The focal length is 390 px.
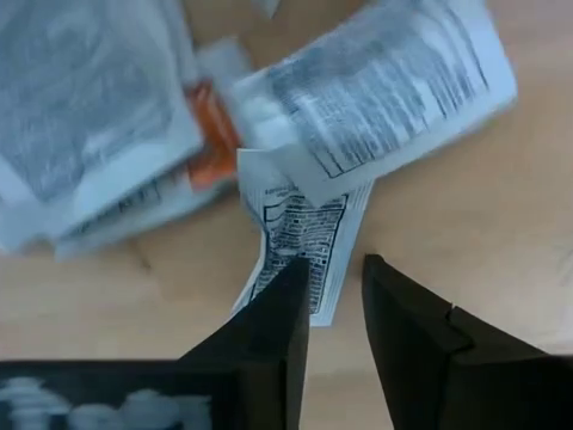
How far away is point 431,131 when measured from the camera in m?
0.066

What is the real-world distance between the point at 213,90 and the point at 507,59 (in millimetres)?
48

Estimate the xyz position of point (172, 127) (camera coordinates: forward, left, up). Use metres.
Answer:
(0.063, 0.018, 0.014)

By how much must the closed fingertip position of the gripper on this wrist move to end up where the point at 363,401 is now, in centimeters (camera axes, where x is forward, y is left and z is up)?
(0.8, -0.7, -3.9)

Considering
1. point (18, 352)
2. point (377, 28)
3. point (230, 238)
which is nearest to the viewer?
point (377, 28)

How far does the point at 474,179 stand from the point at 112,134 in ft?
0.212

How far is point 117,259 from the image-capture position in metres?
0.085

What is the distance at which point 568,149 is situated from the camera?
0.069m

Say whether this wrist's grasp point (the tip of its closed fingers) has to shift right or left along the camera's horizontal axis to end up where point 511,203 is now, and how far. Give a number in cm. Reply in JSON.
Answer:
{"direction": "right", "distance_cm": 2.9}

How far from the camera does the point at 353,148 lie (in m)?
0.068

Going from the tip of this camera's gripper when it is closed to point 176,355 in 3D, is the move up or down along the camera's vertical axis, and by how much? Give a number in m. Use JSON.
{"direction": "down", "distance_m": 0.019}

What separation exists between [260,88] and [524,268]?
0.231 feet

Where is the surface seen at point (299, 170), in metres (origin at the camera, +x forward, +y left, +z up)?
(0.071, -0.002, 0.008)

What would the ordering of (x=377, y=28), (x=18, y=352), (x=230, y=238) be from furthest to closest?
(x=18, y=352), (x=230, y=238), (x=377, y=28)

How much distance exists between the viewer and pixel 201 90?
0.063 m

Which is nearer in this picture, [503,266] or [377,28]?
[377,28]

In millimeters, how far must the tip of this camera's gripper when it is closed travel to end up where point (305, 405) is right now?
42

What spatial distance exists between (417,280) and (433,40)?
52mm

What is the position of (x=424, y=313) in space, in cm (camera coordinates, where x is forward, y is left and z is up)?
(7.2, -2.6, -1.9)

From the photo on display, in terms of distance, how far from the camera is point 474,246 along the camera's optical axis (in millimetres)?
82

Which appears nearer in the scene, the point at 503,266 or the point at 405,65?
the point at 405,65

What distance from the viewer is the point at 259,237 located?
0.267ft

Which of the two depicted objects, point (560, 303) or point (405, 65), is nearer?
point (405, 65)

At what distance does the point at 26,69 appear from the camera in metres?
0.055

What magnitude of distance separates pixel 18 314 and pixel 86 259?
0.090ft

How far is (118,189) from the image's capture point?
69 mm

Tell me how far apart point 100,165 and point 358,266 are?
2.17 inches
